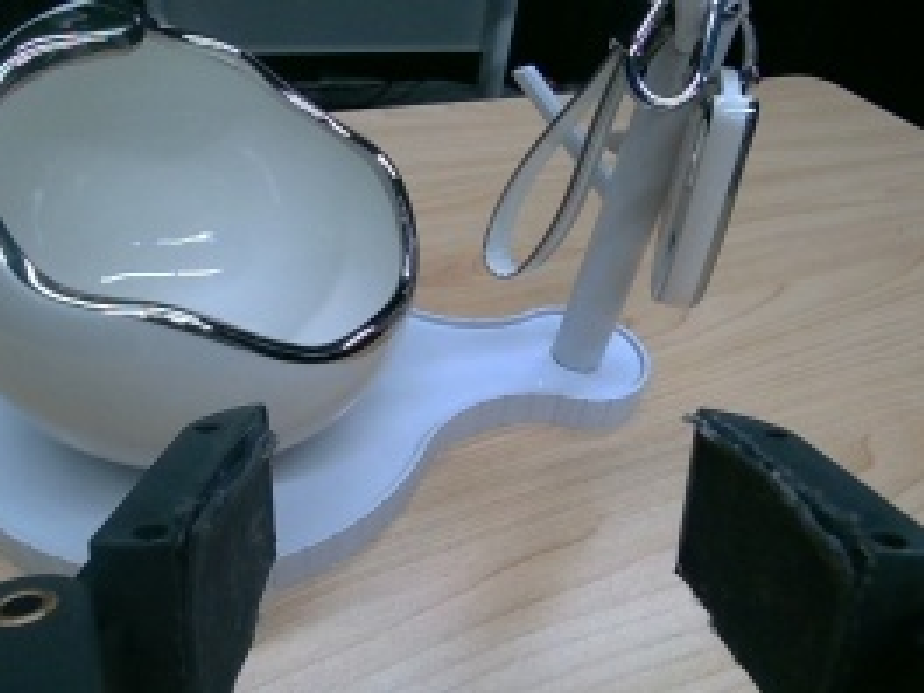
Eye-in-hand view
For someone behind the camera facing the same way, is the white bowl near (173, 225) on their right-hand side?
no

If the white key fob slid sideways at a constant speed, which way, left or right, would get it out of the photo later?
left

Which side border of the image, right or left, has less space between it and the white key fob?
right

